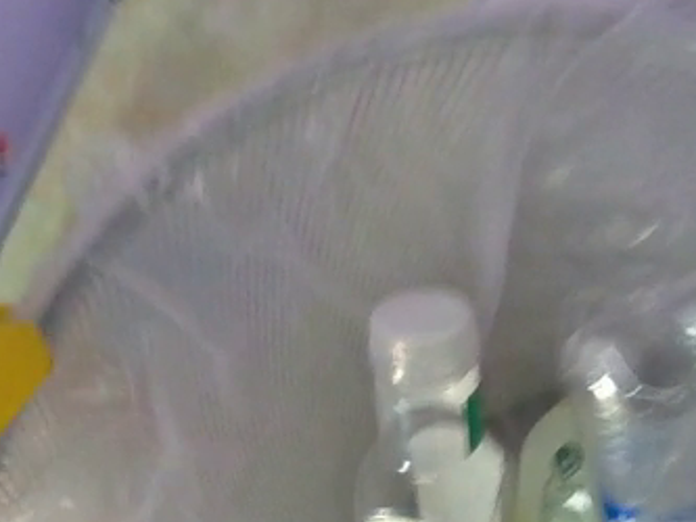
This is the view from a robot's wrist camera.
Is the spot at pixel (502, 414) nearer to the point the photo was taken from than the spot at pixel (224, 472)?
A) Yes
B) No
B) No

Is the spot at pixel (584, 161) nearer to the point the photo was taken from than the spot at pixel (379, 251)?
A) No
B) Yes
B) Yes

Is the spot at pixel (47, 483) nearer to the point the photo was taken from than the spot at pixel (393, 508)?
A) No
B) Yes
B) Yes

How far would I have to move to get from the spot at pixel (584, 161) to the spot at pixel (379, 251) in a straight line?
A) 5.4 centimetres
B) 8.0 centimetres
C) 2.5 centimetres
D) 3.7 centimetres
B) 8.0 centimetres

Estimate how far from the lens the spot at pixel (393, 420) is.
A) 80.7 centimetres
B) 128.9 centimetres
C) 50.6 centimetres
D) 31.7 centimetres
D) 31.7 centimetres

